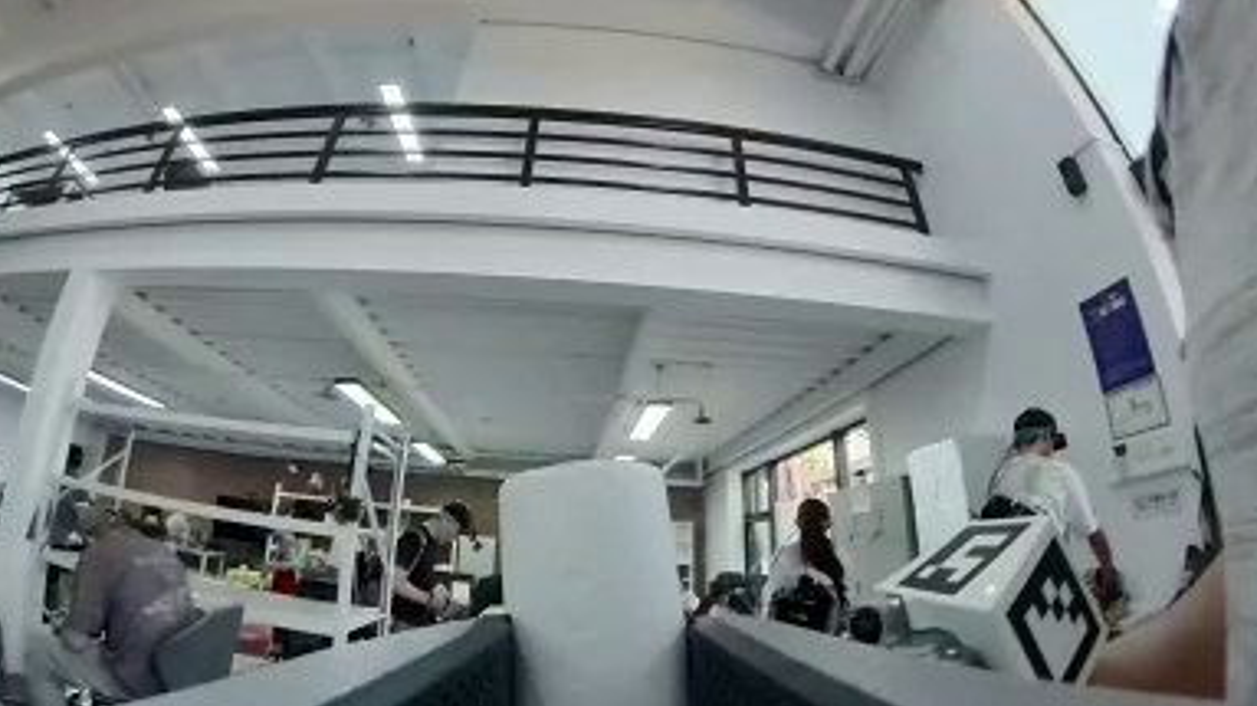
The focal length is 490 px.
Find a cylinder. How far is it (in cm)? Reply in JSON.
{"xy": [592, 589], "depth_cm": 10.7}
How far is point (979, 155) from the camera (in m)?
2.52
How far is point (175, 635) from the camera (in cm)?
125.4
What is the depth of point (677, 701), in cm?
10.2
